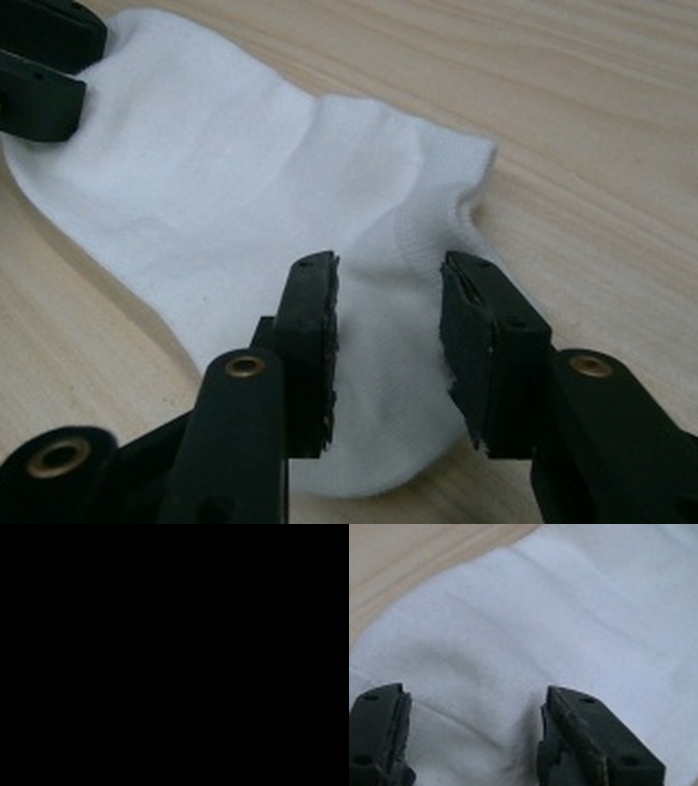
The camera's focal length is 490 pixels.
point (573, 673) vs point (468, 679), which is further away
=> point (573, 673)
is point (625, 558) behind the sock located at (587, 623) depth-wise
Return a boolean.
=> true
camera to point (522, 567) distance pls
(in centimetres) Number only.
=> 13.4
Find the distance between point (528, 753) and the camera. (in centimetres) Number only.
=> 9.4
